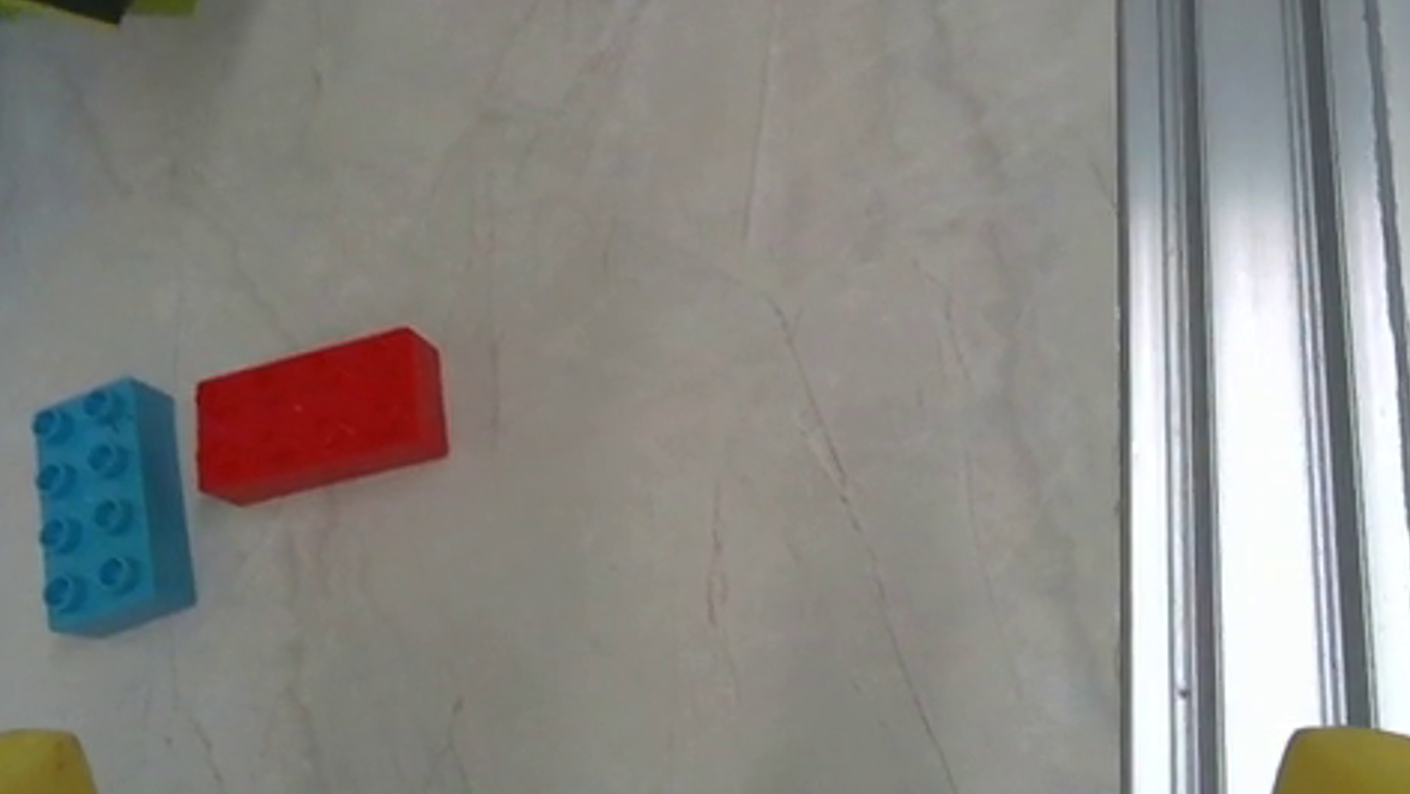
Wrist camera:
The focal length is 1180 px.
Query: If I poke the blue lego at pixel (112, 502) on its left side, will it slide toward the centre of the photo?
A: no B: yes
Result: B
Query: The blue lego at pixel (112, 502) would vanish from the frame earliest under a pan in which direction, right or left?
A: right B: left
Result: A
